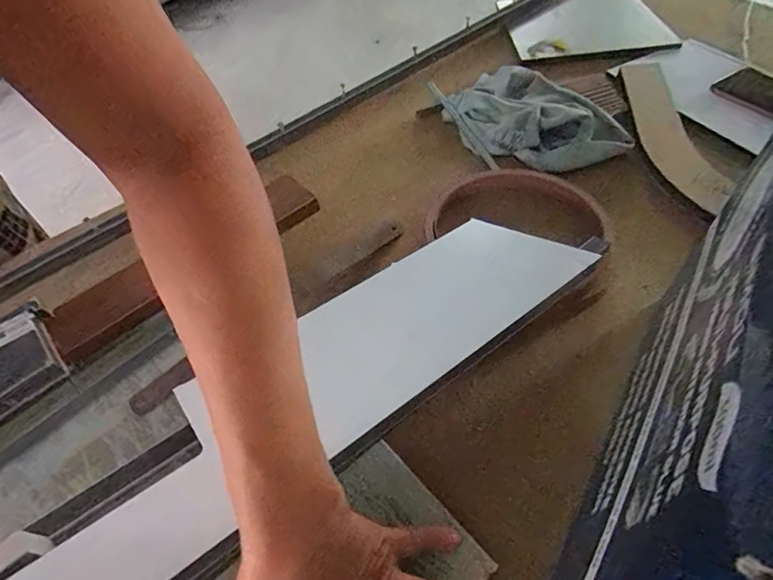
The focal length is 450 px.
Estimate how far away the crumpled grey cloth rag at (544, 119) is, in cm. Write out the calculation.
Endpoints: (442, 119), (631, 135)
True size: about 25.0 cm
Size in pixels = sqrt((631 - 442)^2 + (135 - 119)^2) = 190 px
Distance from the camera = focal length * true size / size in pixels = 450 * 25.0 / 190 = 59.2 cm
